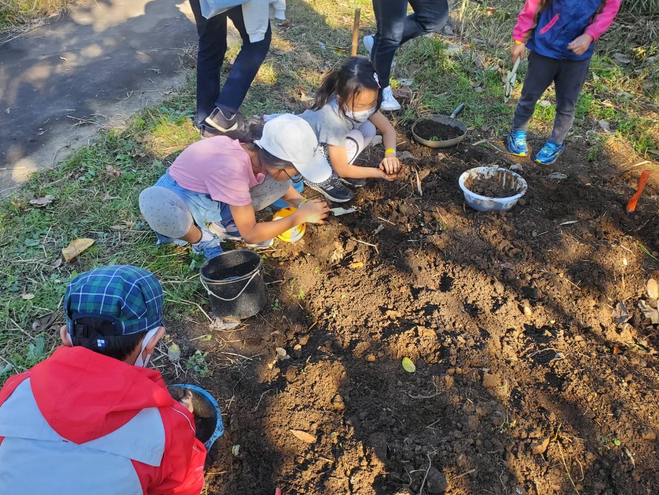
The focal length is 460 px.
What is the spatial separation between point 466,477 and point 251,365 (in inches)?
48.4

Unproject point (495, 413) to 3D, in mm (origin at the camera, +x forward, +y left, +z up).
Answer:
(2291, -817, -815)

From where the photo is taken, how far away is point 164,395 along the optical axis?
1.63 meters

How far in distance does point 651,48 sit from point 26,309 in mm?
6308

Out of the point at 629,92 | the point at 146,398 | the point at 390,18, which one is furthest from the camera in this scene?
the point at 629,92

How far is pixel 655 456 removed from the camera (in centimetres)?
214

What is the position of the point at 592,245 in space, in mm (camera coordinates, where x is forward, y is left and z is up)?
(3095, -1746, 12)

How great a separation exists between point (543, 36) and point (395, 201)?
5.41 ft

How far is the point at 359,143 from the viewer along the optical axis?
3.65 metres

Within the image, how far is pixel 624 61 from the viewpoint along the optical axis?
5106mm

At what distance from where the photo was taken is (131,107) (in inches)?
177

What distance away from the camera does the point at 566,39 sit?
11.2ft

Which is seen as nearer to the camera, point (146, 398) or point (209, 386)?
point (146, 398)

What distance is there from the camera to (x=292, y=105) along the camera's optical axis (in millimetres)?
4658

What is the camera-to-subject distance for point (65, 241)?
326cm

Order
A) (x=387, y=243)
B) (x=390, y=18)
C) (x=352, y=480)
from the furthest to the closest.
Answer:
(x=390, y=18), (x=387, y=243), (x=352, y=480)

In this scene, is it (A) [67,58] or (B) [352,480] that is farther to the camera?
(A) [67,58]

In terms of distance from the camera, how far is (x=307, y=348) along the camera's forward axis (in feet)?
8.85

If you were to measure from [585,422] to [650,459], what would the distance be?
0.94ft

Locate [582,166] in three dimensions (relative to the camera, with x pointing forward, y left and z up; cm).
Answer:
(392, -213, 68)

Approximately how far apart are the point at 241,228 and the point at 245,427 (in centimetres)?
113

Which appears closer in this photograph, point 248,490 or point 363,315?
point 248,490

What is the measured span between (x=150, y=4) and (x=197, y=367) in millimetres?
5669
